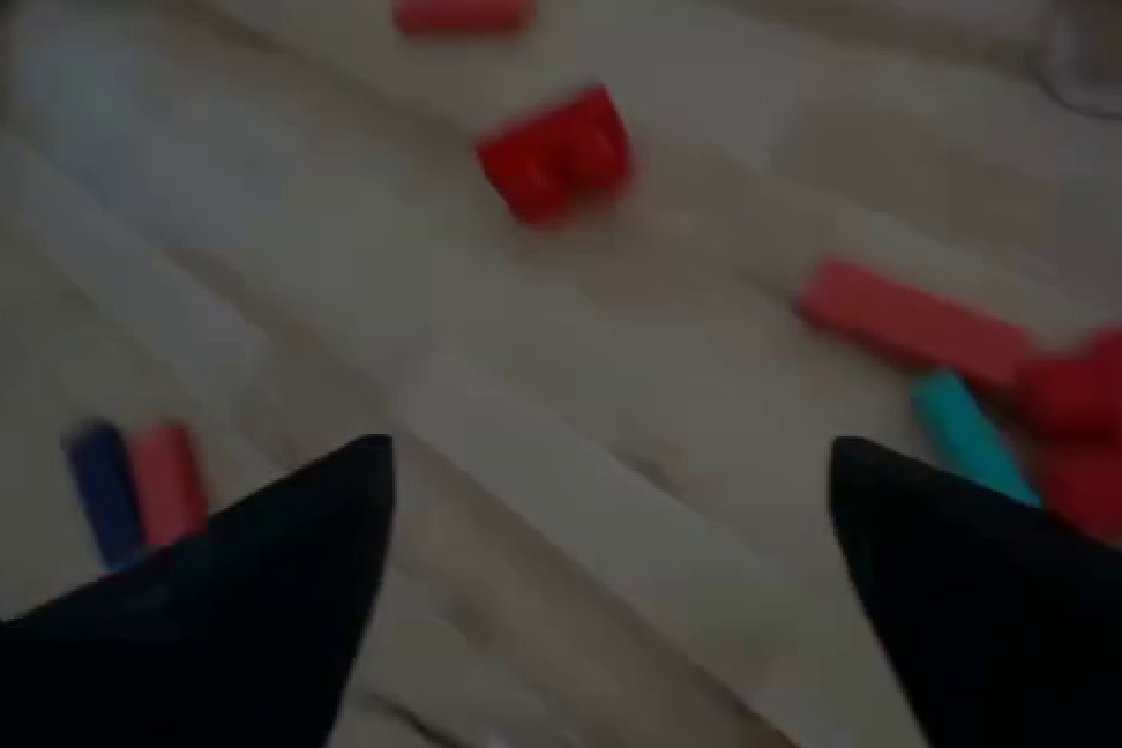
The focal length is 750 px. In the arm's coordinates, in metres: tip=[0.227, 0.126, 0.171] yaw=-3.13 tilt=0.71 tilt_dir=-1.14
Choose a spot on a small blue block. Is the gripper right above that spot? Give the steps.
Small blue block: pixel (963, 435)
Going straight down, the gripper lands at: (743, 516)
Offset right in the image ≈ 0.074 m
Offset up in the image ≈ 0.024 m
Image right, in the arm's axes = (cos(yaw), sin(yaw)) = (cos(-3.13), sin(-3.13)) = (-1.000, -0.012)
Image up, in the arm's axes = (-sin(yaw), cos(yaw)) = (0.012, -1.000)
Move = offset right × image right + offset up × image up = 0.074 × (-1.000, -0.012) + 0.024 × (0.012, -1.000) = (-0.074, -0.025) m
Target = tip + move = (0.227, 0.126) + (-0.074, -0.025) = (0.153, 0.101) m
Length of the move = √((-0.074)² + (-0.025)²) = 0.078 m
Lined up (within 0.02 m)? 0.078 ≥ 0.02, so no
